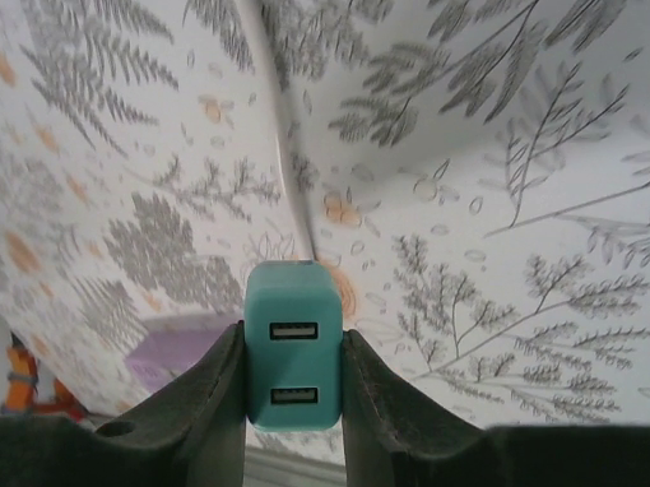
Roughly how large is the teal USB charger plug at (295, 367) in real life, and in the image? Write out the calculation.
Actual size: about 4.8 cm
Edge pixels: (290, 261), (298, 430)
Size in pixels = sqrt((298 - 290)^2 + (430 - 261)^2) = 169 px
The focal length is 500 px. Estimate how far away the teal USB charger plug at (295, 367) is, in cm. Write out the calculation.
Depth = focal length * actual size / size in pixels = 500 * 4.8 / 169 = 14.2 cm
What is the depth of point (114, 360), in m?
0.538
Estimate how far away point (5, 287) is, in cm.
61.5
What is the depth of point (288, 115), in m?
0.184
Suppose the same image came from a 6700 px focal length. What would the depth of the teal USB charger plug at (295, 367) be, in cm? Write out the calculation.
Depth = focal length * actual size / size in pixels = 6700 * 4.8 / 169 = 190.3 cm
